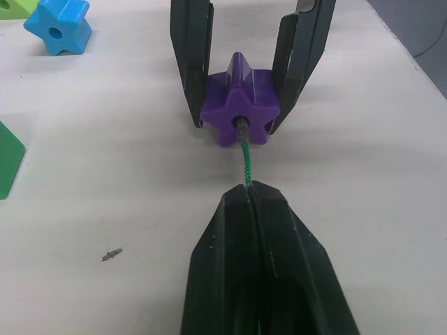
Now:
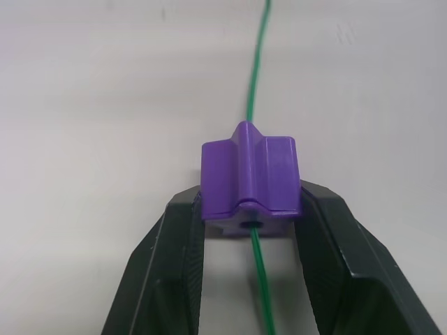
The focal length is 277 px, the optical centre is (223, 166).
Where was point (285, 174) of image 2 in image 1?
moved
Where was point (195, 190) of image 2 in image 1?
moved
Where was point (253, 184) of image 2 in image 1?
moved
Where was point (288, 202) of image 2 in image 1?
moved
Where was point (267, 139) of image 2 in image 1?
moved
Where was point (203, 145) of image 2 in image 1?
moved
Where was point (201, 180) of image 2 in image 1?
moved
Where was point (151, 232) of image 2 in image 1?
on the gripper
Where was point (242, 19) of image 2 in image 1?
out of view
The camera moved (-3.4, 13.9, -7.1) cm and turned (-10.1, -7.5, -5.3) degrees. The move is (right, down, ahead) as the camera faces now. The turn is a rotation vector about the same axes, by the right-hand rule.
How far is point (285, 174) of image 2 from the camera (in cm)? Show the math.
Match in image 1: it moved, so can't triangulate
Depth by eye ≈ 8.5 cm
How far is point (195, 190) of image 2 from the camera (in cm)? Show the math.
Match in image 1: it moved, so can't triangulate
Depth by eye ≈ 8.9 cm
